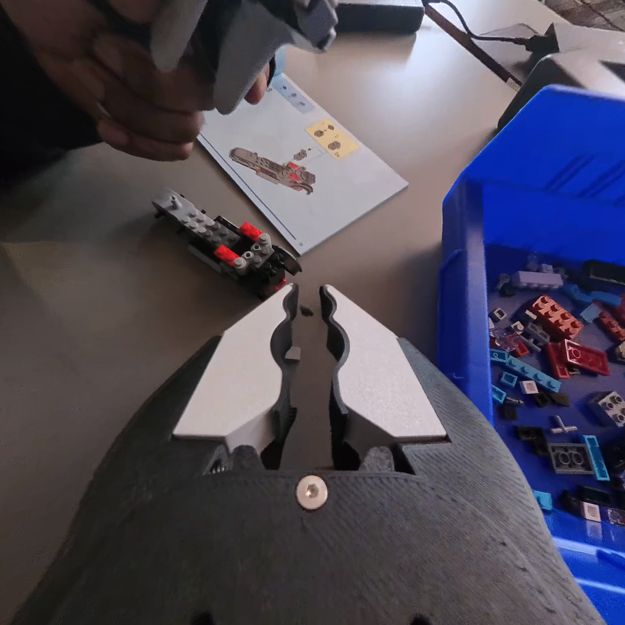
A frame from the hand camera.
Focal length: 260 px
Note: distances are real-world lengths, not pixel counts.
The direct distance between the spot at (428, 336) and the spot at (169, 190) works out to 22.4 centimetres.
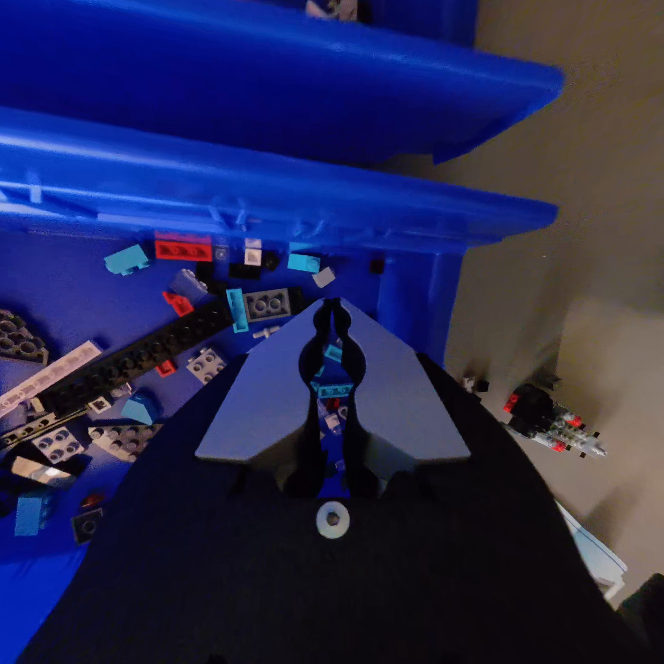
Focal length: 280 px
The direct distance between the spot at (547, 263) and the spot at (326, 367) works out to 18.4 centimetres.
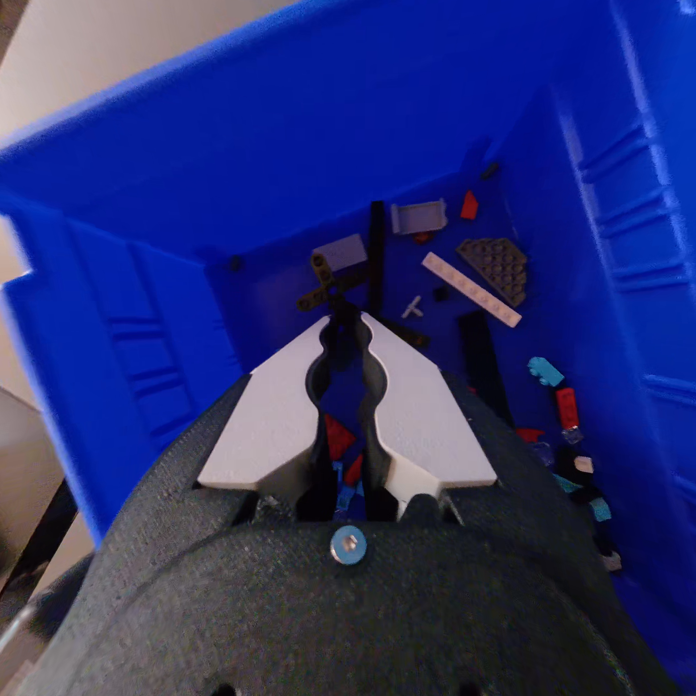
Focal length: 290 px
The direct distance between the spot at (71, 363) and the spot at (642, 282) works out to 20.4 centimetres.
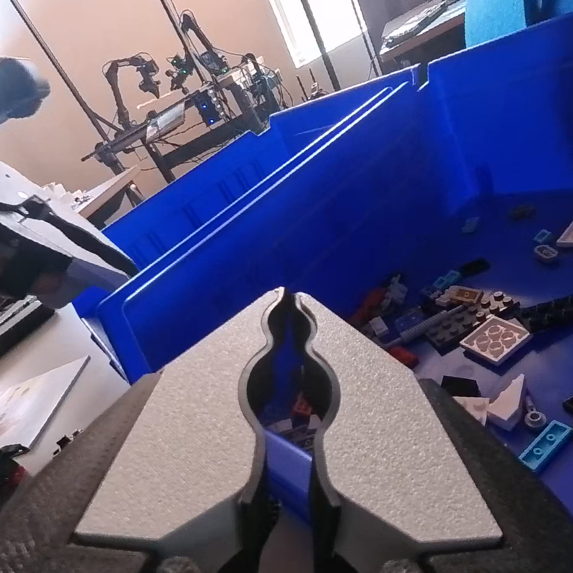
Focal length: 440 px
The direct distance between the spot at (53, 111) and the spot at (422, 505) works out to 472.6 centimetres.
